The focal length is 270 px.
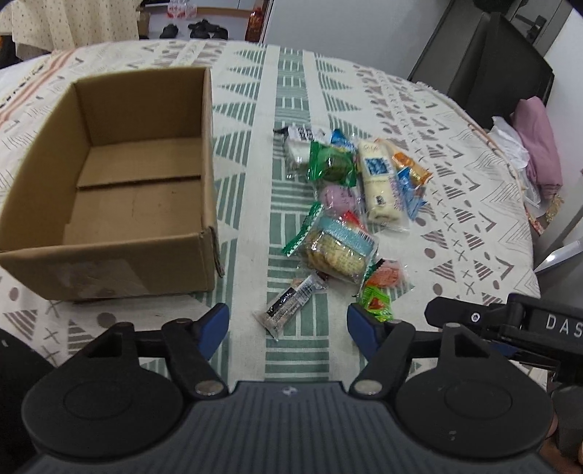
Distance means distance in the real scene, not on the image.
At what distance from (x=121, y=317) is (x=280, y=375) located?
132 mm

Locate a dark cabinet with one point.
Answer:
(503, 62)

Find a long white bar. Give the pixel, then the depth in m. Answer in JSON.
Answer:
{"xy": [381, 179], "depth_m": 0.287}

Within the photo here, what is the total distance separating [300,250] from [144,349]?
0.166 metres

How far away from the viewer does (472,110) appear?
541mm

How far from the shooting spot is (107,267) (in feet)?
0.411

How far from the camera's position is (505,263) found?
0.309 meters

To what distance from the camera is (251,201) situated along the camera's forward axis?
0.262 meters

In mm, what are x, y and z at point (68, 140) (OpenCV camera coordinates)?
(-213, -99, 182)

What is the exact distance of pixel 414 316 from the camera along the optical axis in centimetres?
24.0

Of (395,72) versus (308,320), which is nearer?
(308,320)

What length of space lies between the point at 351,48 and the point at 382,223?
1.479 metres

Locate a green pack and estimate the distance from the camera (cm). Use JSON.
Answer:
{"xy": [332, 162], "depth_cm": 25.9}

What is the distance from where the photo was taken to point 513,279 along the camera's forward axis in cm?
29.4

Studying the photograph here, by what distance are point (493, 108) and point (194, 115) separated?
785 millimetres

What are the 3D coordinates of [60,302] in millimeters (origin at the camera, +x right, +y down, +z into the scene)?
(-194, 50, 165)

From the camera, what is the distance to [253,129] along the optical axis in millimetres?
324

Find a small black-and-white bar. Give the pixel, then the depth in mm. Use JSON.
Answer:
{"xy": [290, 306], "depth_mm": 203}

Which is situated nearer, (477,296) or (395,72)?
(477,296)

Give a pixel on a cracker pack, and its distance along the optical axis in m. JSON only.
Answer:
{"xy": [337, 252], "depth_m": 0.217}

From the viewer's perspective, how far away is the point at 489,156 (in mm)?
404

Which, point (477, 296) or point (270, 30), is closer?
point (477, 296)
